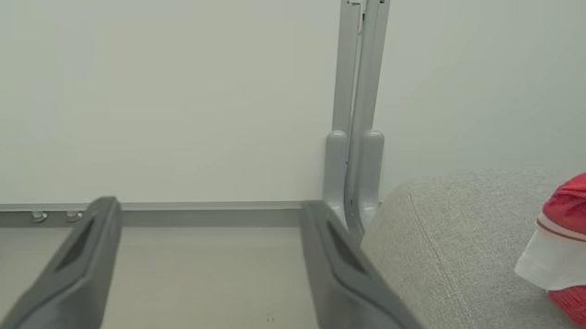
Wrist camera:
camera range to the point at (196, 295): 0.815 metres
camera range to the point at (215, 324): 0.757 metres
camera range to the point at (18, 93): 0.793 metres
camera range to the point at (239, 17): 0.781 metres
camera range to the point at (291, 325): 0.770 metres
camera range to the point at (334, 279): 0.090 metres
